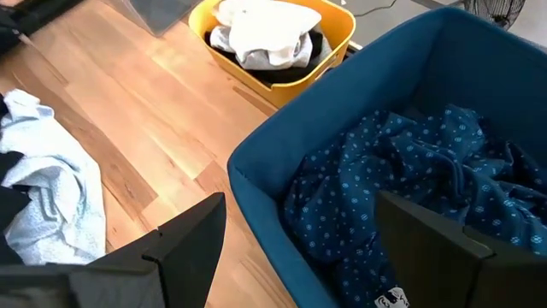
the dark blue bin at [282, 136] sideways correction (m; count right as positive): -0.008
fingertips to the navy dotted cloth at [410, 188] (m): 0.163
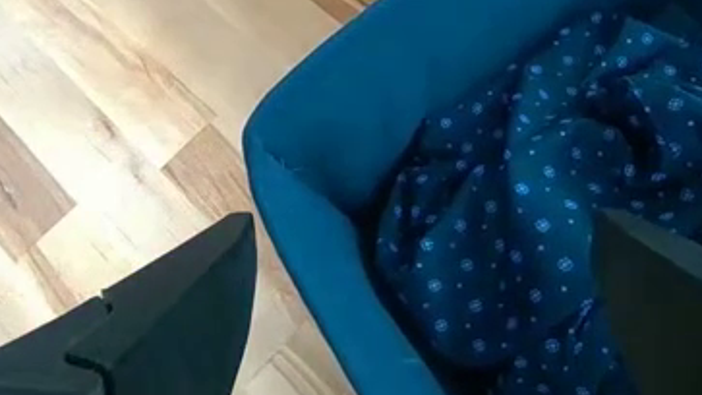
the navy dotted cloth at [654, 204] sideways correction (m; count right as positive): +0.093
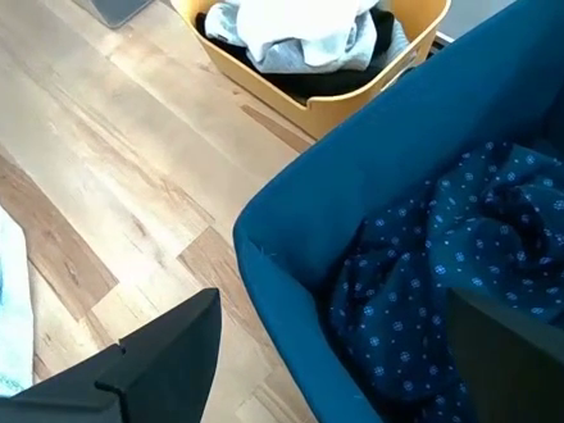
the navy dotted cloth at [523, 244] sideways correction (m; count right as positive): +0.102
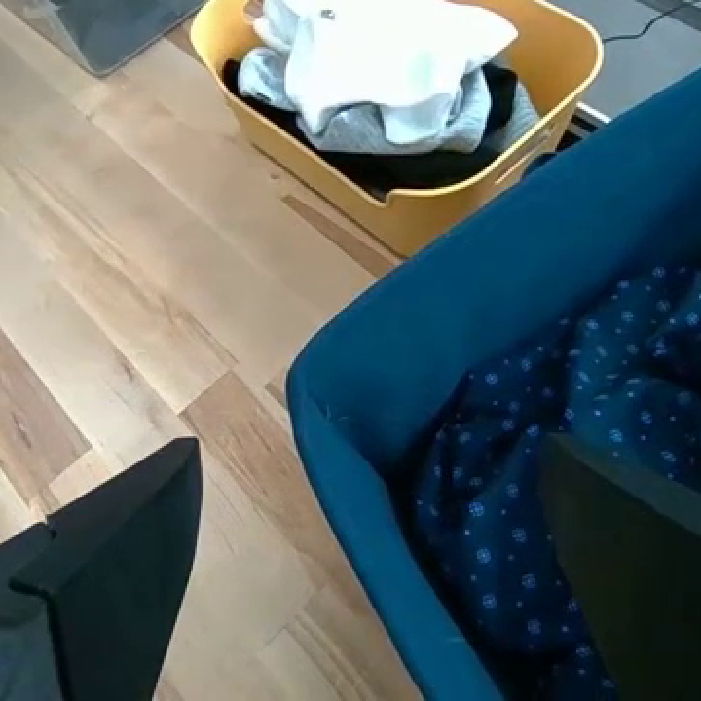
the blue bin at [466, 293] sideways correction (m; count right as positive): +0.043
